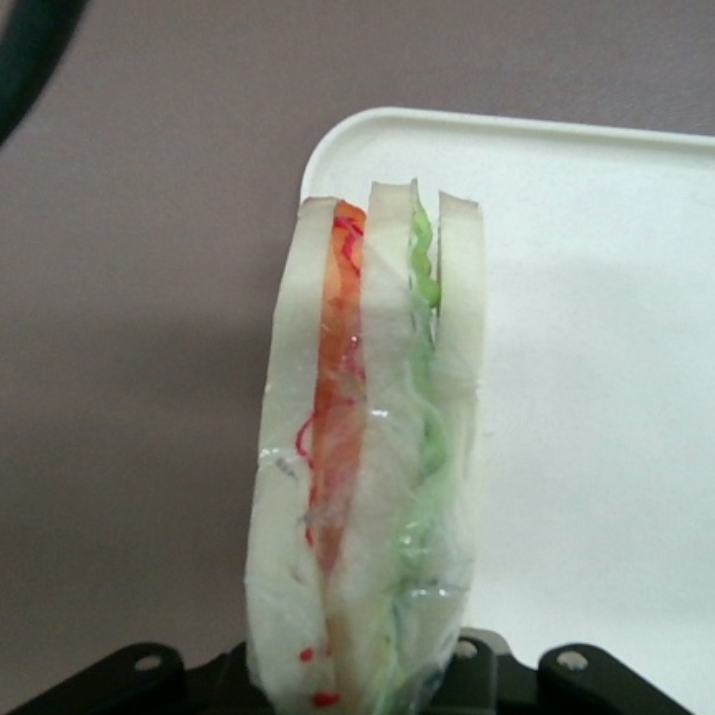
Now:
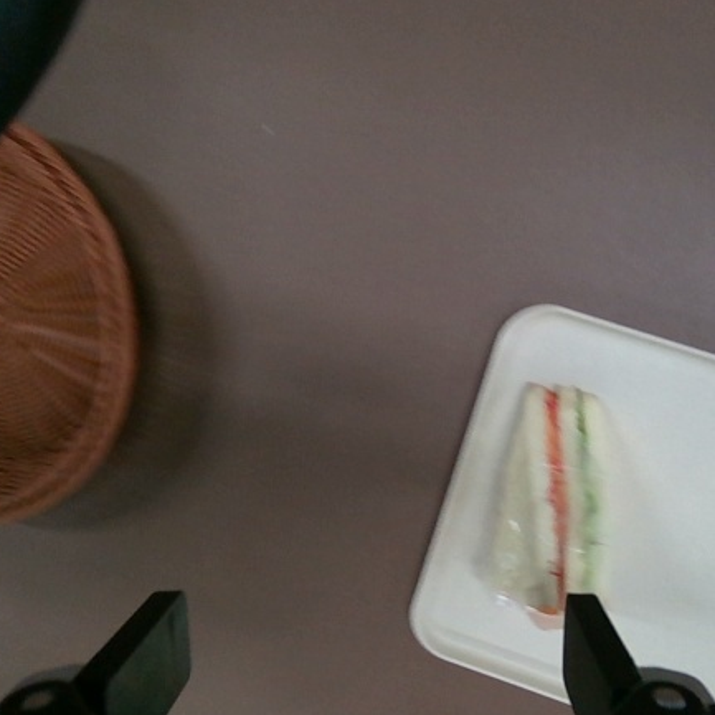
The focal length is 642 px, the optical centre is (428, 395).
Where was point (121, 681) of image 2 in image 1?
on the gripper
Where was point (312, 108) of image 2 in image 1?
out of view
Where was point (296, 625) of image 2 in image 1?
hidden
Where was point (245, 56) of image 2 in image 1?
out of view
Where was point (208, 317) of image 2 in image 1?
out of view
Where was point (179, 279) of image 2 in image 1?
out of view
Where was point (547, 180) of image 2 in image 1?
out of view
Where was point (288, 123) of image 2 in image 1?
out of view
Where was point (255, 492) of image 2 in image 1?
[1, 531]
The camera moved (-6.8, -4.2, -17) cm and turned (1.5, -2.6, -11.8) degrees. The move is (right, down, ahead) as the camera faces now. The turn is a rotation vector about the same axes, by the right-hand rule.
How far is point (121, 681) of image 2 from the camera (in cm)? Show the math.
Same point in image 1: it moves with the camera, so can't triangulate
Estimated depth: about 11.5 cm
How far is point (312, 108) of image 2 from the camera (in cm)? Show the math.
Same point in image 1: out of view, so can't triangulate
Estimated depth: about 42.6 cm
